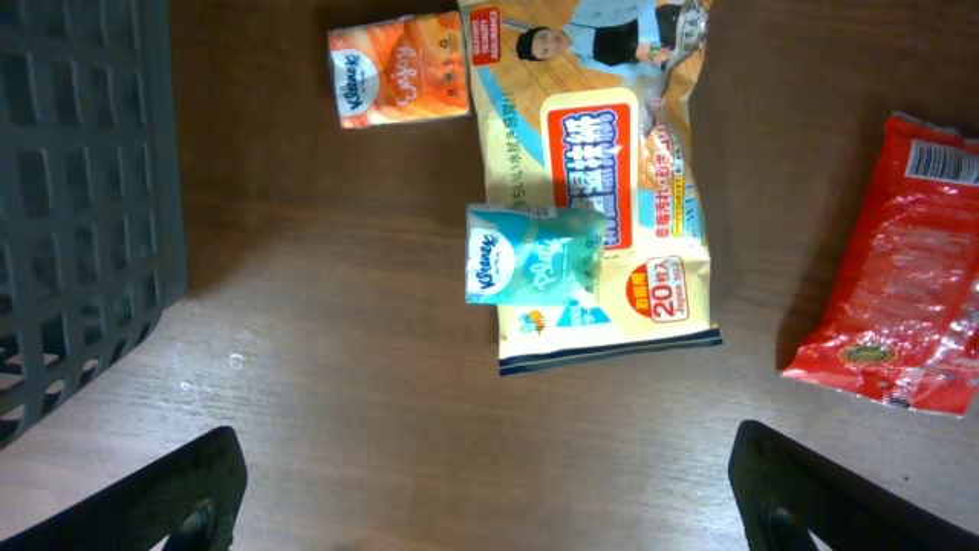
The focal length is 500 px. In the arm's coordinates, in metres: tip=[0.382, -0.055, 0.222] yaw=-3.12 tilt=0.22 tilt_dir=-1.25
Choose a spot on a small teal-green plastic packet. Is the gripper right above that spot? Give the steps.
Small teal-green plastic packet: at (536, 247)
Spot straight below the gripper: (510, 261)
Gap right in the picture: about 0.013 m
Gap up in the picture: about 0.008 m
Picture right, in the arm's axes = (cos(yaw), sin(yaw)) = (cos(-3.12), sin(-3.12)) = (-1.000, -0.022)
Picture up, in the arm's axes = (-sin(yaw), cos(yaw)) = (0.022, -1.000)
Move = gap right * picture right + gap up * picture up = 0.013 * (-1.000, -0.022) + 0.008 * (0.022, -1.000) = (-0.013, -0.008) m
New position = tip + move = (0.382, -0.055) + (-0.013, -0.008) = (0.369, -0.063) m
Length of the move = sqrt((-0.013)^2 + (-0.008)^2) = 0.015 m
Lined up (within 0.02 m)? 0.015 < 0.02, so yes
